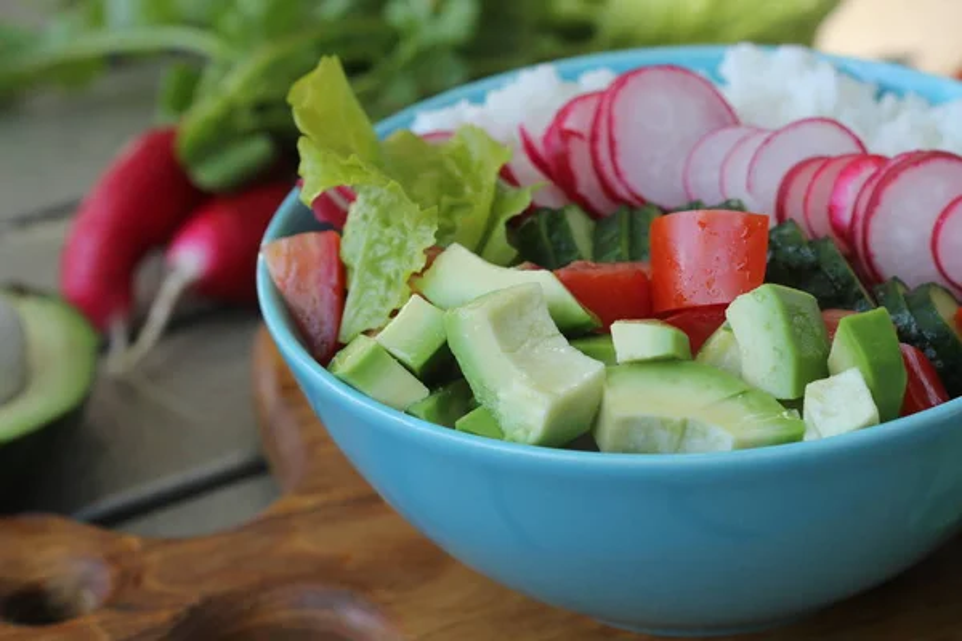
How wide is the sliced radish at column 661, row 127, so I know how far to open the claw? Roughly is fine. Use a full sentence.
Edge to edge, the sliced radish at column 661, row 127 spans 29 millimetres.
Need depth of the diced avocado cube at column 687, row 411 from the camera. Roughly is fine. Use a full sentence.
The diced avocado cube at column 687, row 411 is at a depth of 302 millimetres.
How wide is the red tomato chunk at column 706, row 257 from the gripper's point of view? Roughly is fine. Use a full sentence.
A grasp on the red tomato chunk at column 706, row 257 requires a jaw opening of about 22 millimetres.
